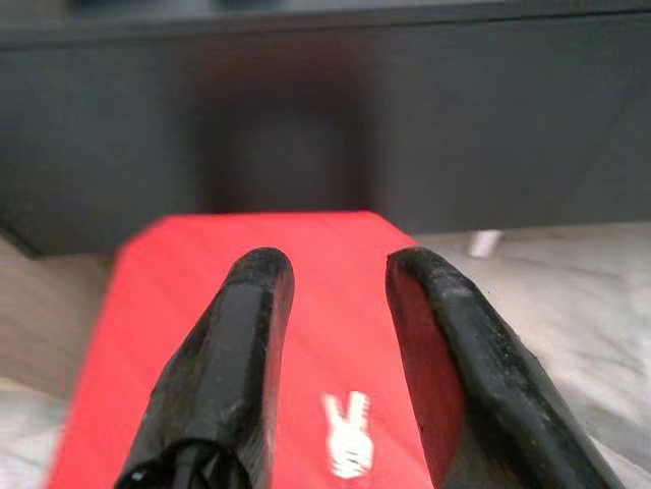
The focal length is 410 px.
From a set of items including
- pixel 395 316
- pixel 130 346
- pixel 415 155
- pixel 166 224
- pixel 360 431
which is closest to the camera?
pixel 395 316

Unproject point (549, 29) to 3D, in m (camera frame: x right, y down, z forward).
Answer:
(0.198, -0.180, 0.355)

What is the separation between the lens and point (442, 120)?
0.435 metres

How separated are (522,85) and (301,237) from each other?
26.4 cm

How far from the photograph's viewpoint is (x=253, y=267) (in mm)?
81

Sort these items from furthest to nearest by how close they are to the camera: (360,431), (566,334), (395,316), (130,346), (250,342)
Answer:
(566,334)
(130,346)
(360,431)
(395,316)
(250,342)

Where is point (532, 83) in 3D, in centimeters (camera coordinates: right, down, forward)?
(20.6, -15.1, 40.0)

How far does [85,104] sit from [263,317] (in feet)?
1.381

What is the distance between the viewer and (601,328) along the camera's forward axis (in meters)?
0.786

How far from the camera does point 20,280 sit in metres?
0.600

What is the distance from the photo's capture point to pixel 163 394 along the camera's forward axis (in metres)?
0.060

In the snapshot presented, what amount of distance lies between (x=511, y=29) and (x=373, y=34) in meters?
0.119

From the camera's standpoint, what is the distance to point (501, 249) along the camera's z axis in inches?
34.84

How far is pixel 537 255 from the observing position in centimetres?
87.5

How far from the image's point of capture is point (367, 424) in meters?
0.274

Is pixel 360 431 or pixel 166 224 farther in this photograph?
pixel 166 224

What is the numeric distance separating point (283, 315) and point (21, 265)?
0.678m

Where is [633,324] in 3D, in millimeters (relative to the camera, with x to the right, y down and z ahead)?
(601, 166, 788)

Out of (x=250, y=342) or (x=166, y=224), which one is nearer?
(x=250, y=342)

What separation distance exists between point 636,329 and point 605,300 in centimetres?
7.0

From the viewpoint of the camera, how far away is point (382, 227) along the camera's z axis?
1.209 feet

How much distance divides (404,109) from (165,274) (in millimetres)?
279

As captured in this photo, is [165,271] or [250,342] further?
[165,271]
